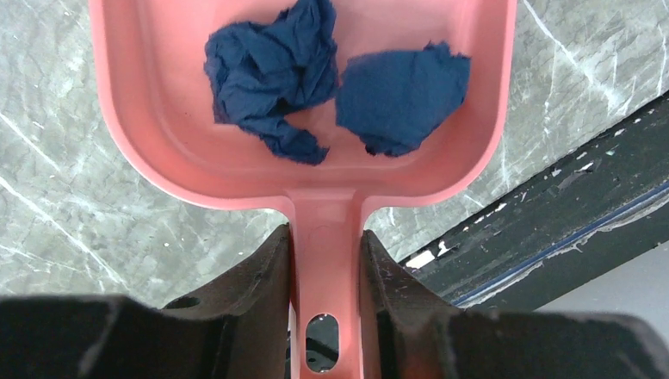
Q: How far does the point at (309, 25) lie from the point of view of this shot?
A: 13.1 cm.
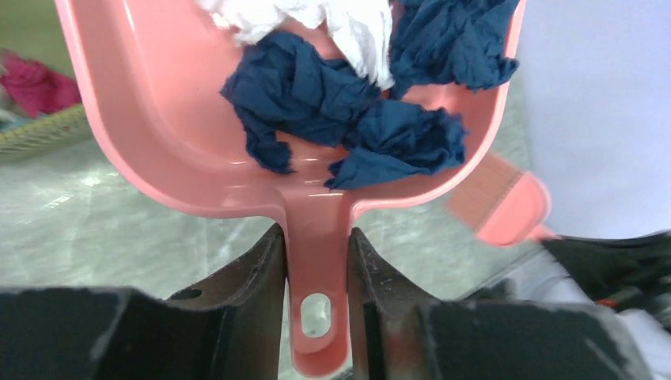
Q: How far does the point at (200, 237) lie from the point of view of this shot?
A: 43.8 cm.
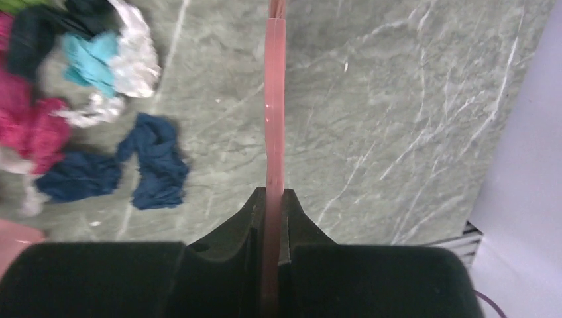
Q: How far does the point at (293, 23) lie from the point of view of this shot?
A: 25.2 cm.
